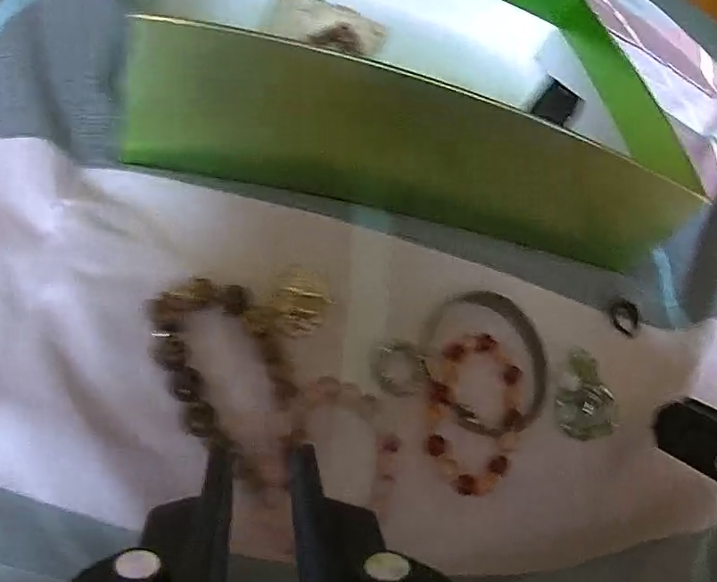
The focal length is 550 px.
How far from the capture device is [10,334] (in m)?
0.149

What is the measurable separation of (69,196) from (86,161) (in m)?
0.020

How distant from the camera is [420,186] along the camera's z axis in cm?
22.7

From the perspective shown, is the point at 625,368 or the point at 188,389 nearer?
the point at 188,389

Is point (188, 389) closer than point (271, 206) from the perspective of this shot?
Yes

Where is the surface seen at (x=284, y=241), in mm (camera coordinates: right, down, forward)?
(-28, -19, 209)

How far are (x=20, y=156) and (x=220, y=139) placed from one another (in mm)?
82

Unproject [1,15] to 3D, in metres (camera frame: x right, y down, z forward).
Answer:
(-0.183, -0.155, 0.221)

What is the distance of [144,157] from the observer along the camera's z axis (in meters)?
0.199

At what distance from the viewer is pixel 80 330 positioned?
16.1 cm

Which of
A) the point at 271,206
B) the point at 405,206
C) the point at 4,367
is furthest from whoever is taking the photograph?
the point at 405,206

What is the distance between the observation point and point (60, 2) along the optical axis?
0.789ft

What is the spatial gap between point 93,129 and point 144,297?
85 millimetres

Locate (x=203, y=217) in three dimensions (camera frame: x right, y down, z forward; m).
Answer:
(-0.058, -0.028, 0.200)

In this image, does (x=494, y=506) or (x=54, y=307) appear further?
(x=494, y=506)

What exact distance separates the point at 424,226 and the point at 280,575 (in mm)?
156

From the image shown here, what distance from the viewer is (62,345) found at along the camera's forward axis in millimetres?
156

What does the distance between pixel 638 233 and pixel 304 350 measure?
18.9 centimetres

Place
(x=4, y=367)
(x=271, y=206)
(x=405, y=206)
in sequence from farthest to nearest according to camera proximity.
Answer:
(x=405, y=206) > (x=271, y=206) > (x=4, y=367)

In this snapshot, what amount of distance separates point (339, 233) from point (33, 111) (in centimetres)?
14.2

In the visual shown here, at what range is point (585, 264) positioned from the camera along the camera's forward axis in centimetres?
28.2

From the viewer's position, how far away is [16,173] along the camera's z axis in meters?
0.178

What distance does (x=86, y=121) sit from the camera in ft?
0.670
